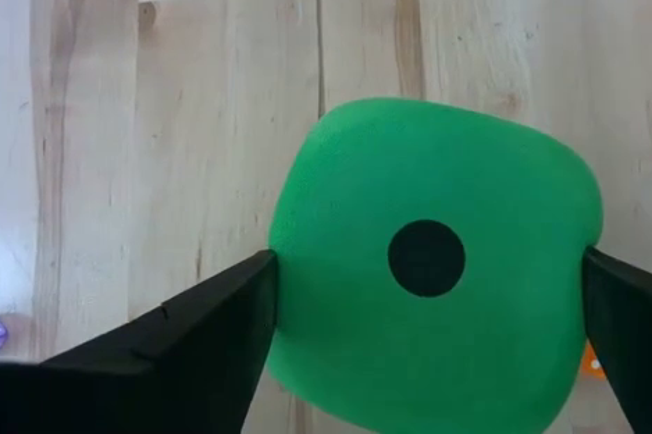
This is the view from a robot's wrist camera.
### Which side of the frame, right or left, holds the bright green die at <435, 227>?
right

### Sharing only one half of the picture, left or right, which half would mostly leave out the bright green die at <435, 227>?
left

